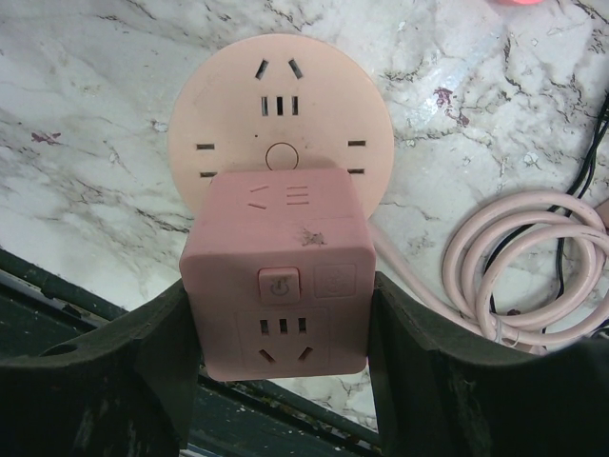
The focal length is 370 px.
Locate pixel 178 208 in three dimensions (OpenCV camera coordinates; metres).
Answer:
(-0.071, -0.012, 0.205)

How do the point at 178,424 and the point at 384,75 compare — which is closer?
the point at 178,424

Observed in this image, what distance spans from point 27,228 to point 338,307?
0.190 m

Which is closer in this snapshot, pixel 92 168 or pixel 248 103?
pixel 248 103

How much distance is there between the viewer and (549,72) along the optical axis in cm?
18.1

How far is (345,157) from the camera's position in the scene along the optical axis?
0.165m

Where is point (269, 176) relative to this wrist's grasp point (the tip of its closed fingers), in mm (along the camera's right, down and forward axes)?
(-9, -41, 1)

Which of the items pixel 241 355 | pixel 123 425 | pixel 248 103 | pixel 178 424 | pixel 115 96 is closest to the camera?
pixel 123 425

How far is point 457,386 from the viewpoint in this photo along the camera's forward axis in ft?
0.222

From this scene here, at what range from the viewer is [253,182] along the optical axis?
147 millimetres

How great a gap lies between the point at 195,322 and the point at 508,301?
8.11 inches

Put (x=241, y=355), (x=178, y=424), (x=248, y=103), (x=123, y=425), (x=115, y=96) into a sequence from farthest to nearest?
(x=115, y=96) > (x=248, y=103) > (x=241, y=355) > (x=178, y=424) > (x=123, y=425)

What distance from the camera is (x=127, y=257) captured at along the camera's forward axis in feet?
0.710

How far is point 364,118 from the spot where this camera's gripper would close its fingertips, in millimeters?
75

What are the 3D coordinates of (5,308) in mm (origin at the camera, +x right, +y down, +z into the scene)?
(-189, 49, 230)

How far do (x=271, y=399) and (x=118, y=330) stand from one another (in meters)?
0.217

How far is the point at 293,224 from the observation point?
0.121 meters

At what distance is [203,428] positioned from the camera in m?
0.284

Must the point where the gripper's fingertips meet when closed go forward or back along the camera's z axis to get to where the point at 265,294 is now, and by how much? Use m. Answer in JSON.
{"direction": "back", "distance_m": 0.035}

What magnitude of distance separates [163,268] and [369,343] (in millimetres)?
139

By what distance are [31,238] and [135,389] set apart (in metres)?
0.179

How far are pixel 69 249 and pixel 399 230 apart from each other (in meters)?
0.190

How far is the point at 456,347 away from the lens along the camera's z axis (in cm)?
7.6

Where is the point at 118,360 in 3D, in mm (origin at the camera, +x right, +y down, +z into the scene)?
(-37, 25, 72)

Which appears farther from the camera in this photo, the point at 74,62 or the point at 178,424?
the point at 74,62

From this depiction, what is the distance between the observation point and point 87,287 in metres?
0.224

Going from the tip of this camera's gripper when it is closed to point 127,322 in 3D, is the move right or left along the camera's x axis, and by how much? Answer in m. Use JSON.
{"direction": "left", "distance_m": 0.040}
